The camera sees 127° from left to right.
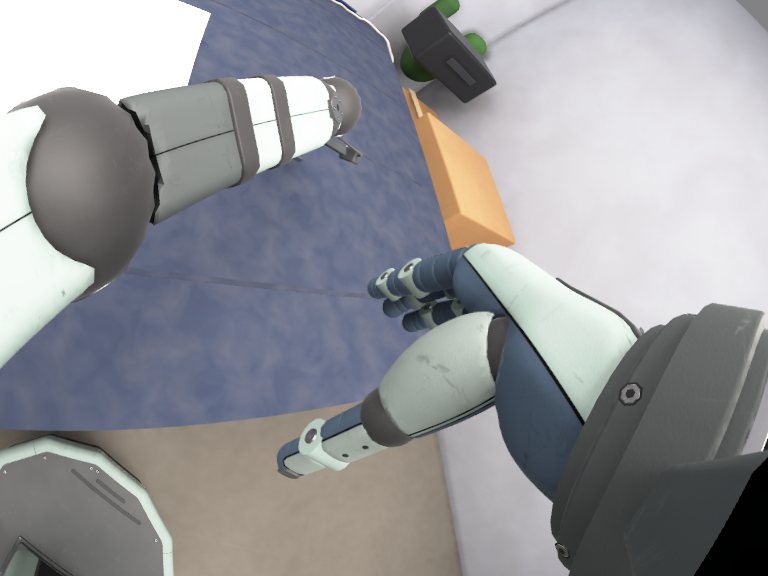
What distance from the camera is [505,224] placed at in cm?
135.4

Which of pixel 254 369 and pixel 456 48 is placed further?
pixel 456 48

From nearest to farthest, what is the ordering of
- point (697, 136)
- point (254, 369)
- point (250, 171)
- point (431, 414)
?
point (431, 414)
point (250, 171)
point (254, 369)
point (697, 136)

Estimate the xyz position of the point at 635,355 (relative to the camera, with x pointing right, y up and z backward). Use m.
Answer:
(0.043, -0.012, -0.048)

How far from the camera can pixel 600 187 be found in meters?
1.298

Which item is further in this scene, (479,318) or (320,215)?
(320,215)

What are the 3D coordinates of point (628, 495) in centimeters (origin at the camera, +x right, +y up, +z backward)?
(3.2, -2.7, -3.1)

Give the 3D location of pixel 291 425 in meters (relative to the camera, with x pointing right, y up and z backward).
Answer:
(-0.339, -0.505, -1.174)

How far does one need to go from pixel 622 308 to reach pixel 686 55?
4.334 feet

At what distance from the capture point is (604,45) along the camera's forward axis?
48.52 inches

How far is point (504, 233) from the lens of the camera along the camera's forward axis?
1.299 meters

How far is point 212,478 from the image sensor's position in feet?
2.910

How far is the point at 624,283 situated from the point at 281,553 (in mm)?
1688

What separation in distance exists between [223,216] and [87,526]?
29.16 inches

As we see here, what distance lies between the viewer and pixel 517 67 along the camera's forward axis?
1.586 m

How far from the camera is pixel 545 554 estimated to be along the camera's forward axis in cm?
123.4

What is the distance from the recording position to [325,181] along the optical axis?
23.84 inches

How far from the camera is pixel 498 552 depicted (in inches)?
55.11

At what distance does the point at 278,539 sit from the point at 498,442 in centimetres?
109.8

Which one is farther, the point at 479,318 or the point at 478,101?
the point at 478,101

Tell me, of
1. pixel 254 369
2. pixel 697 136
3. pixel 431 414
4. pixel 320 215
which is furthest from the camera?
pixel 697 136

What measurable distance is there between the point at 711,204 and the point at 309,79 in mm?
1587

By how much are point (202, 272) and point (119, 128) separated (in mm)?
316
